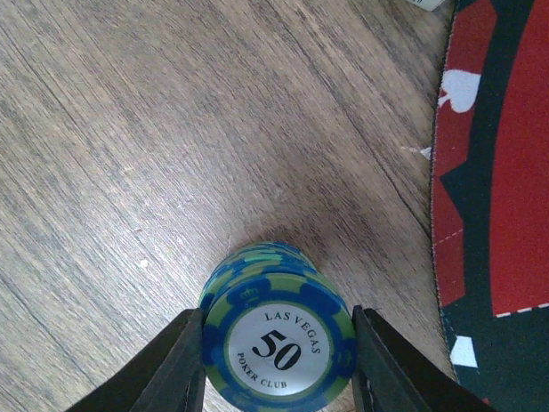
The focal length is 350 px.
Point (354, 230) has a depth from the camera of 0.125 m.
Point (212, 270) and point (202, 52) sit about 0.076 m from each other.
The segment joining point (532, 167) and point (354, 230) has a length of 0.064 m.
The straight-line distance between point (247, 163) and point (42, 100) is 0.075 m.
In camera coordinates, point (42, 100) has a depth of 0.118 m.
From where the picture was taken, point (116, 132) is about 0.120 m away.
Along the camera's viewing axis, point (532, 167) is 0.118 m out.
